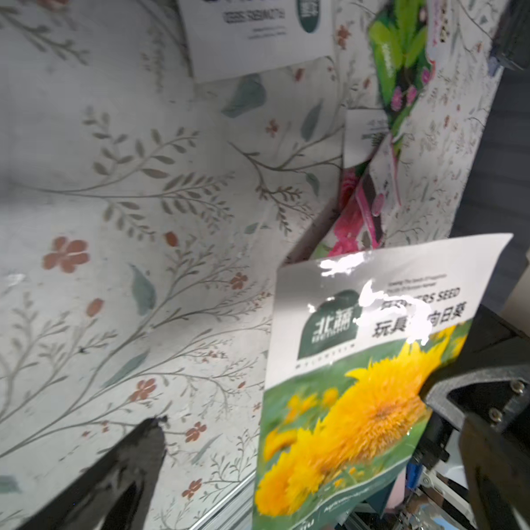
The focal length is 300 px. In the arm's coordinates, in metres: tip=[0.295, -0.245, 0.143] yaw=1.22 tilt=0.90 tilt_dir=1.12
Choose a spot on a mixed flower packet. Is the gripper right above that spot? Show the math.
Mixed flower packet: pixel (372, 313)
Spot straight below the gripper: (279, 410)
Offset right in the image ≈ 0.034 m
Offset up in the image ≈ 0.024 m
Image right, in the arm's axes = (cos(yaw), sin(yaw)) = (cos(1.22), sin(1.22)) = (0.344, 0.939)
Image up, in the arm's axes = (-sin(yaw), cos(yaw)) = (-0.939, 0.344)
Move = offset right × image right + offset up × image up = 0.034 × (0.344, 0.939) + 0.024 × (-0.939, 0.344) = (-0.011, 0.040) m
Goal = tip + move = (0.295, -0.245) + (-0.011, 0.040) = (0.284, -0.205) m
Distance to move = √((-0.011)² + 0.040²) = 0.041 m
Lined up (within 0.02 m)? 0.041 ≥ 0.02, so no
